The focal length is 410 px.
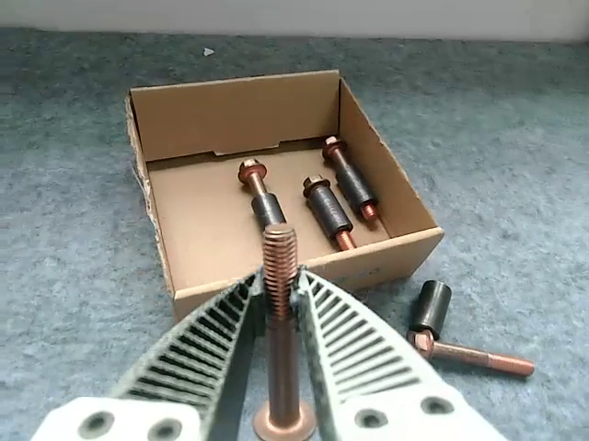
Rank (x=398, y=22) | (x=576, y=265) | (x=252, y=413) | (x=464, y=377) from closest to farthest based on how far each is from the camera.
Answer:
1. (x=252, y=413)
2. (x=464, y=377)
3. (x=576, y=265)
4. (x=398, y=22)

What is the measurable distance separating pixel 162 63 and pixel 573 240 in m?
0.369

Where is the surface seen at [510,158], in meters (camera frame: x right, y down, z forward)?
(0.188, -0.053, 0.362)

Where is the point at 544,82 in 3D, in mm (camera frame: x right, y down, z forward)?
(269, -148, 446)

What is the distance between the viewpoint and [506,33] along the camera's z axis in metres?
0.488

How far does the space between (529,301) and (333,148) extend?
0.562 ft

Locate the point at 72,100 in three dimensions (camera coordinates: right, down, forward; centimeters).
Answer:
(-17.5, -9.4, 33.0)

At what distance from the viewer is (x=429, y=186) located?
328 mm

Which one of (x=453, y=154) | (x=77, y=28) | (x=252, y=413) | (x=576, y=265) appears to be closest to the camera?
(x=252, y=413)

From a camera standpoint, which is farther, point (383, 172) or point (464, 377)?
point (383, 172)

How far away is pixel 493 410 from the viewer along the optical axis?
23.0 centimetres

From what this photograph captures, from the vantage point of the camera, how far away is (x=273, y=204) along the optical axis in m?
0.271

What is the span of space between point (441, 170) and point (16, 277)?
306 millimetres

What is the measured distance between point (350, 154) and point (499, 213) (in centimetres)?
12.3

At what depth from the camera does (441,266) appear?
0.282 meters

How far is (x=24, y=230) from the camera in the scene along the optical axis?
25.6cm

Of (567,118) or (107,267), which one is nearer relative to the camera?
(107,267)

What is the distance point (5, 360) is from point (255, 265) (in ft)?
0.454

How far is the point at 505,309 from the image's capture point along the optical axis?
0.884 feet

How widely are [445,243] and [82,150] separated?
269mm

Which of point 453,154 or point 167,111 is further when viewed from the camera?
point 453,154

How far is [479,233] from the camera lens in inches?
12.01

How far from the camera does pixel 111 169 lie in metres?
0.294
